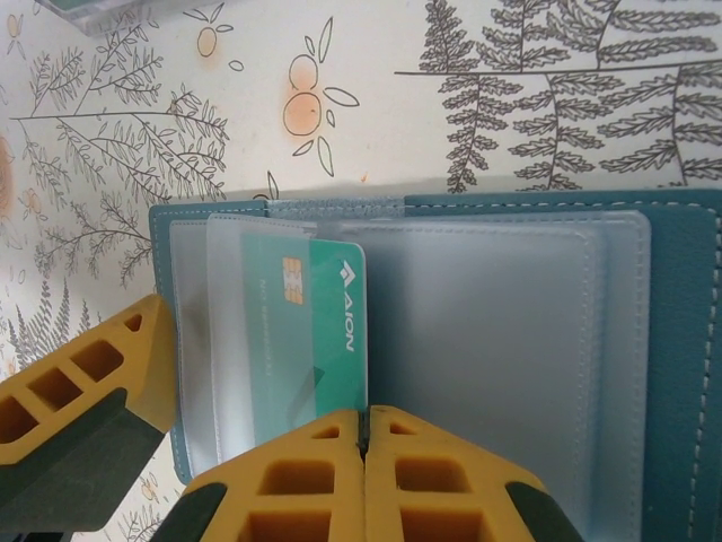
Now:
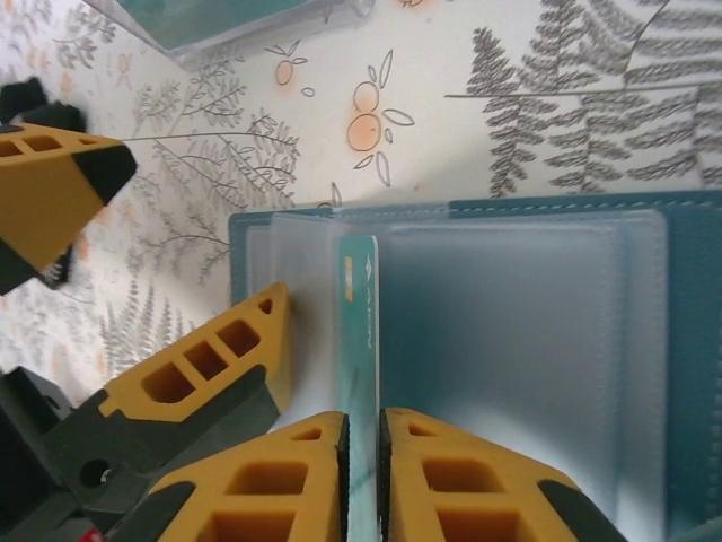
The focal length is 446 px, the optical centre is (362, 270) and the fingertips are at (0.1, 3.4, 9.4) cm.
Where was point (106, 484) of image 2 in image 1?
out of view
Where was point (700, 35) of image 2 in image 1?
[682, 8]
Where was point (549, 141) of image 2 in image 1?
[514, 127]
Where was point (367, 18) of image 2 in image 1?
out of view
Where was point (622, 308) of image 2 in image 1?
[601, 321]
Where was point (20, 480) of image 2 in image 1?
out of view
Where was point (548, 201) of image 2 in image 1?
[517, 198]
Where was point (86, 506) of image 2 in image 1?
out of view
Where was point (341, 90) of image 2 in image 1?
[274, 64]
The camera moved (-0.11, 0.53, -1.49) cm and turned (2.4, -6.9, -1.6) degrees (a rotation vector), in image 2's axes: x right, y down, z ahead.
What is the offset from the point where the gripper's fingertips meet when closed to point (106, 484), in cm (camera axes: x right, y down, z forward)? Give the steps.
Same point in image 1: out of view, so can't triangulate
Depth ≈ 9.6 cm
Right of the camera = (x − centre x) × depth / focal length = (106 − 362) × 9.6 / 446 = -5.5 cm
Down from the camera = (y − centre y) × depth / focal length = (484 − 270) × 9.6 / 446 = 4.6 cm
From the fingertips = (right, down, depth) − fingertips = (-5.5, 4.6, 9.6) − (0.1, 3.4, 9.4) = (-5.6, 1.2, 0.2) cm
Between the fingers? no
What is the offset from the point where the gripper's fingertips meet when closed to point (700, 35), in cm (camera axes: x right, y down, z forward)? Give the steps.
Same point in image 1: (682, 8)
Lens distortion: small
Without the rotation = (682, 8) rotated by (-2.4, 6.9, 1.6) degrees = (770, 18)
Shift in x = 770 − 700 = 70 px
Pixels from centre = 770 − 362 = 408 px
Depth = (focal length × move right − pixels from centre × move ahead) / shift = (446 × (-0.11) − 408 × (-1.49)) / 70 = (-49.06 − (-607.92)) / 70 = 558.86 / 70 = 8.0 cm
Right of the camera = (x − centre x) × depth / focal length = (700 − 362) × 8.0 / 446 = 6.1 cm
Down from the camera = (y − centre y) × depth / focal length = (35 − 270) × 8.0 / 446 = -4.2 cm
From the fingertips = (right, down, depth) − fingertips = (6.1, -4.2, 8.0) − (0.1, 3.4, 9.4) = (6.0, -7.6, -1.4) cm
Between the fingers? no
